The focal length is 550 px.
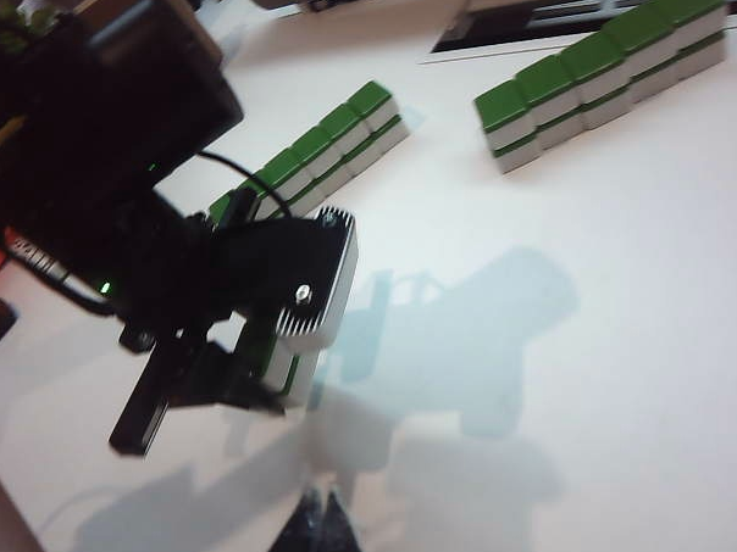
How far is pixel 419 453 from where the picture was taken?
0.321m

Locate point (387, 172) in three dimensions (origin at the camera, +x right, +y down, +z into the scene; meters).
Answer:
(0.017, -0.094, 0.500)

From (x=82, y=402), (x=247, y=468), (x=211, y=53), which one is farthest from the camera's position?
(x=211, y=53)

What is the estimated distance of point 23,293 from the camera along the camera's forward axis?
0.765 m

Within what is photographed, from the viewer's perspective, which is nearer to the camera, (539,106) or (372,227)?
(539,106)

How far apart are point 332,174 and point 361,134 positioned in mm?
45

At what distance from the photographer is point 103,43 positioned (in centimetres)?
20.9

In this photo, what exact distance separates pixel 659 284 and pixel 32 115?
311mm

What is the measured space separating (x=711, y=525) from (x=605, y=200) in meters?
0.200

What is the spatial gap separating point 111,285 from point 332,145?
27.9 centimetres

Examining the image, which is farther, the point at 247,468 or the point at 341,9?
the point at 341,9

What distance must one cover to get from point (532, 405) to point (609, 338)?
5.6 centimetres

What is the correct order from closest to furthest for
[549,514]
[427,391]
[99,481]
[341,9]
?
[549,514] < [427,391] < [99,481] < [341,9]

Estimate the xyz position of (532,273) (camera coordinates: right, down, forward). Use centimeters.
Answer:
(10.5, -0.2, 35.4)

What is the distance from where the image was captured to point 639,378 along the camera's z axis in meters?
0.283

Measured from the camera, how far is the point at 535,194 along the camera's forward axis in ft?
1.288

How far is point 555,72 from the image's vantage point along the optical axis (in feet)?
1.270

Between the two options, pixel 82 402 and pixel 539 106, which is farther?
pixel 82 402

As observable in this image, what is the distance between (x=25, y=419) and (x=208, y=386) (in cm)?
40.8

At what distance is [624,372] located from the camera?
289mm

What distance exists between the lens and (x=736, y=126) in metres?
0.341

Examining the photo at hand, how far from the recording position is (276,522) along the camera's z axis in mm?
343

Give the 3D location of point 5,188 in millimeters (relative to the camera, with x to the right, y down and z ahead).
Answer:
(-146, -35, 225)
